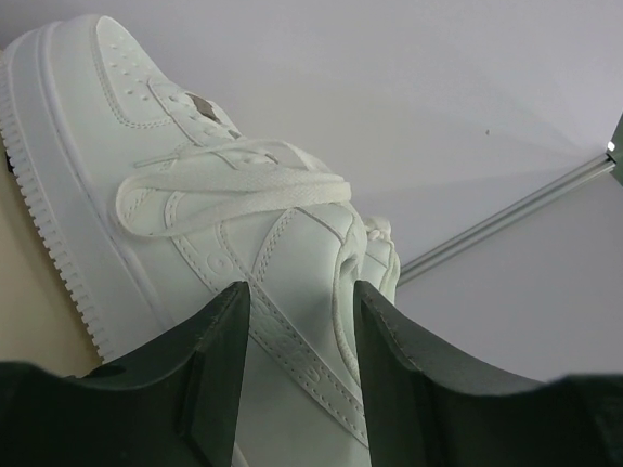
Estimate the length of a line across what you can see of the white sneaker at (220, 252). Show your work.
Real size ~ 12.1 cm
Opposite edges: (84, 320), (348, 189)
Size in pixels = sqrt((348 - 84)**2 + (320 - 189)**2) = 295 px
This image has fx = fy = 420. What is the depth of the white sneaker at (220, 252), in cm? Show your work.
Depth = focal length * real size / size in pixels = 420 * 12.1 / 295 = 17.2 cm
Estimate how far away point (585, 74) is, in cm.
55.9
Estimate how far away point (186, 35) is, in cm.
30.8
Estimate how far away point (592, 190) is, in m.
0.87
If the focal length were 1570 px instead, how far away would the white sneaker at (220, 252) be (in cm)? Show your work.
Depth = focal length * real size / size in pixels = 1570 * 12.1 / 295 = 64.4 cm
